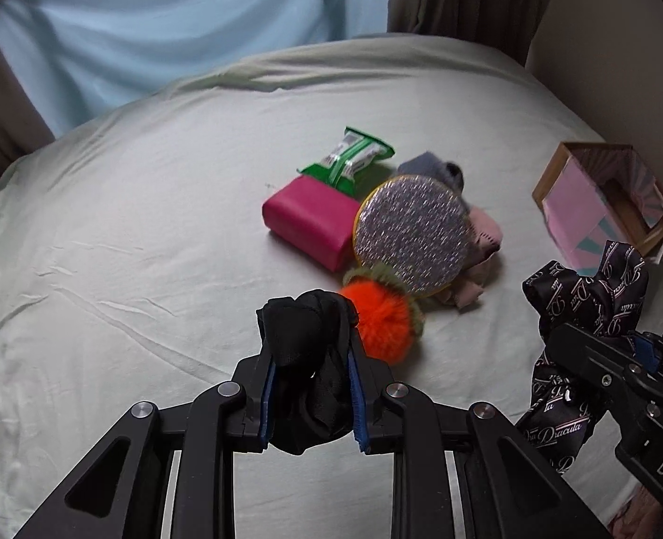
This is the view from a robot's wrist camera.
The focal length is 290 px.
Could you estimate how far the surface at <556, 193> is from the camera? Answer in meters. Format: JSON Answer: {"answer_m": 0.280}
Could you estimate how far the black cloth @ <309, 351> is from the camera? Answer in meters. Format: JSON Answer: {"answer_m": 0.096}
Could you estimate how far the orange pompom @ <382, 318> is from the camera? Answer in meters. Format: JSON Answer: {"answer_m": 0.207}
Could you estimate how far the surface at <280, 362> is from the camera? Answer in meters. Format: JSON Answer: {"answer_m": 0.090}
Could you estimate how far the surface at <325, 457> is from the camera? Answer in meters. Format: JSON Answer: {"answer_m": 0.200}
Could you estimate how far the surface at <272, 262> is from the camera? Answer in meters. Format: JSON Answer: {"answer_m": 0.289}
